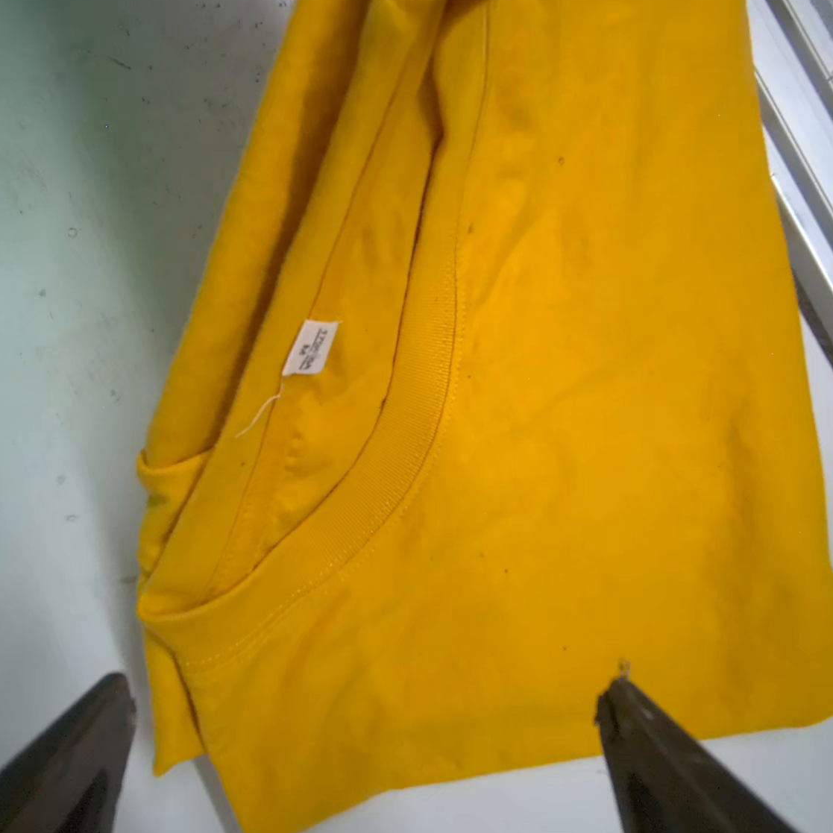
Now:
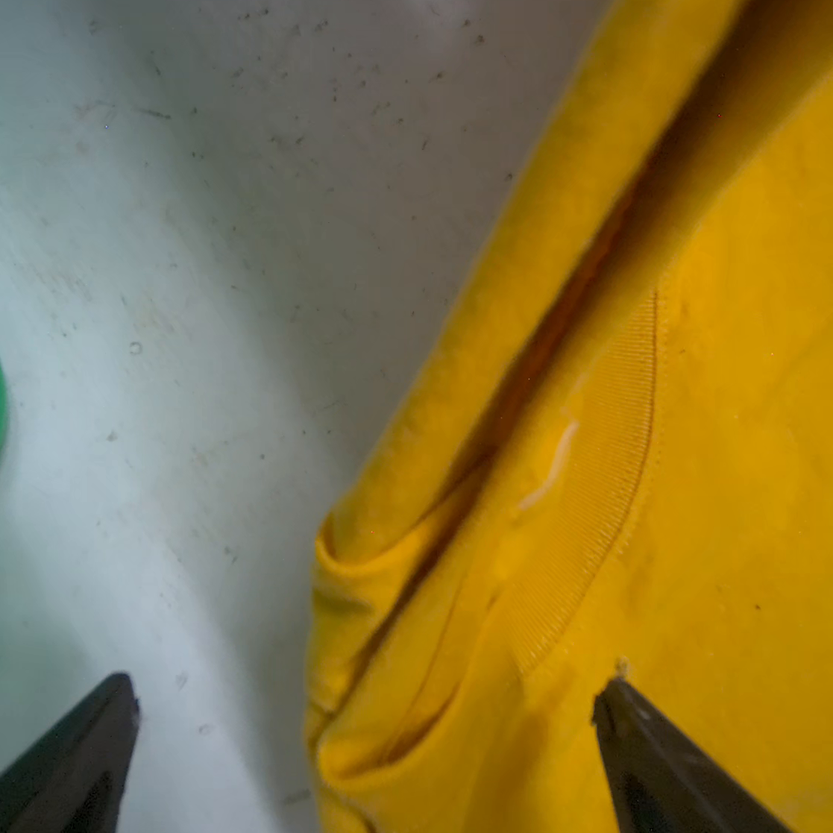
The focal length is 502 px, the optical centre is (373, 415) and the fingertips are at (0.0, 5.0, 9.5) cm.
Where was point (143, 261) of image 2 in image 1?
[90, 170]
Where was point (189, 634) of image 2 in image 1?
[73, 447]
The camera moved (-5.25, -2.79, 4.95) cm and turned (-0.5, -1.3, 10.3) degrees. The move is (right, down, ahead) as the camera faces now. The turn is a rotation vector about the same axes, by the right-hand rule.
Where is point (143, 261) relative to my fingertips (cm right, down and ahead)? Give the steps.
Match in image 1: (90, 170)
Lens distortion: small
Corrected for the turn = (90, 170) rotated by (0.5, 1.3, -10.3) degrees = (65, 221)
Parallax in x = 65 - 143 = -78 px
Pixels from centre = 65 - 373 = -308 px
Depth = (focal length * move right - pixels from centre * move ahead) / parallax = (502 * (-5.25) - (-308) * 4.95) / (-78) = (-2635.5 - (-1524.6)) / (-78) = -1110.9 / (-78) = 14.2 cm
Right of the camera: about -6.5 cm
Down from the camera: about -4.0 cm
Offset = (right, down, depth) - fingertips = (-6.5, -4.0, 14.2) - (0.0, 5.0, 9.5) = (-6.5, -9.0, 4.7) cm
Between the fingers? no
